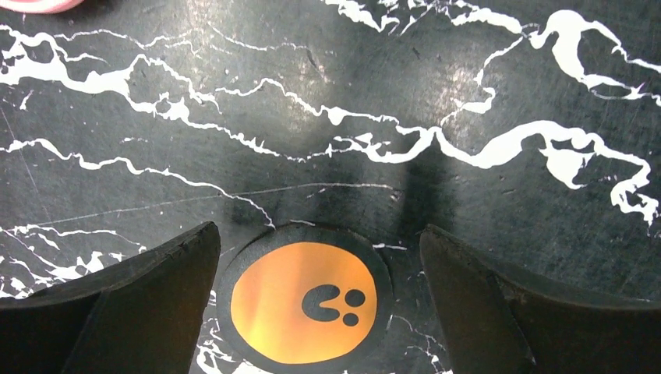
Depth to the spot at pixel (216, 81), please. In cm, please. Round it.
14 centimetres.

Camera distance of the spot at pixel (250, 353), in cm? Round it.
Its depth is about 18 centimetres.

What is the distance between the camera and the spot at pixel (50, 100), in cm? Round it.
Somewhere near 15 centimetres.

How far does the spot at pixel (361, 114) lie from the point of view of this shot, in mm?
Depth: 140 millimetres.

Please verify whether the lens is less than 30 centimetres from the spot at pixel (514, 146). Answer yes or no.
yes

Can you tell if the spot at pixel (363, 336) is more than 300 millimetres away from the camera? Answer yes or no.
no

